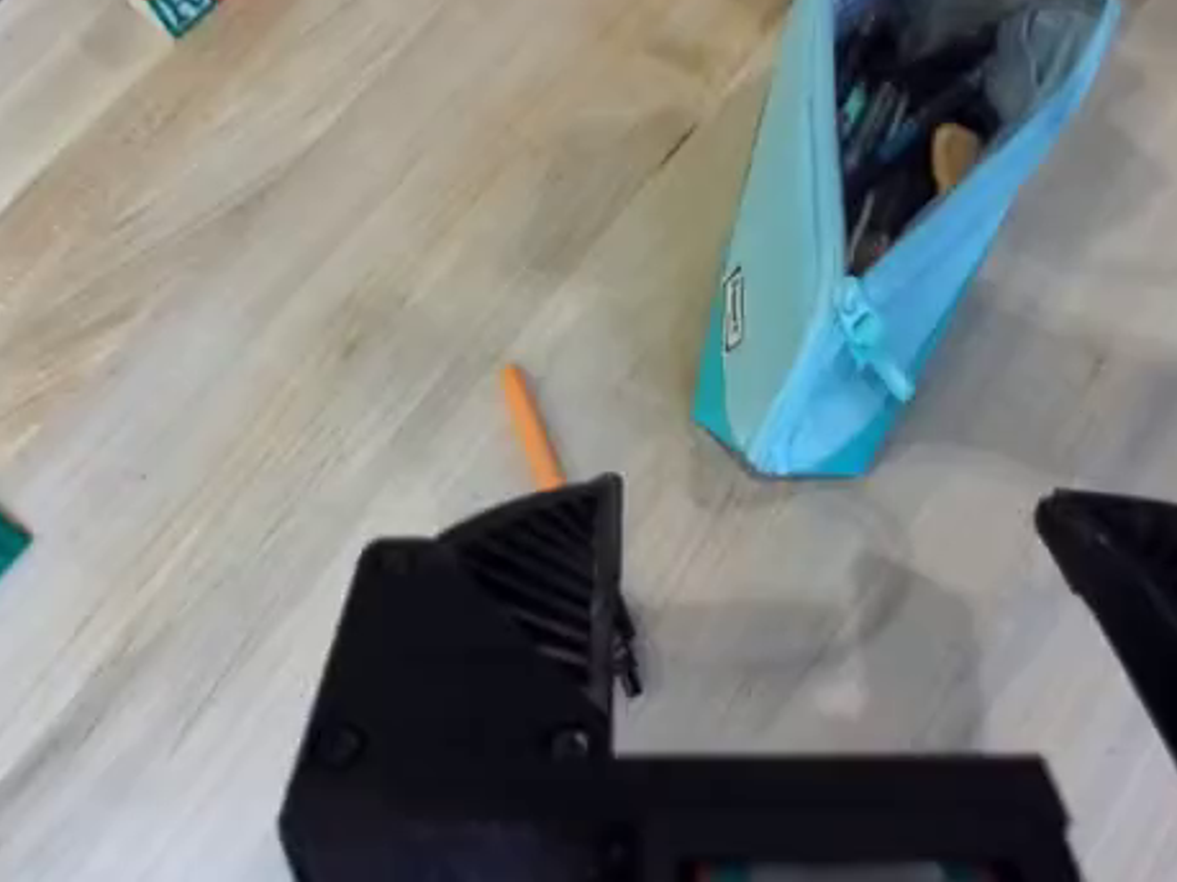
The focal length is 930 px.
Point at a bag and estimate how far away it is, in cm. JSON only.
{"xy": [824, 334], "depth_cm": 31.8}
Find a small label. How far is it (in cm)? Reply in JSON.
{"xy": [734, 280], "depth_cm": 37.4}
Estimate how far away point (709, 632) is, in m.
0.379
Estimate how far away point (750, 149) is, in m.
0.439
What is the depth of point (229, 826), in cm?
35.9
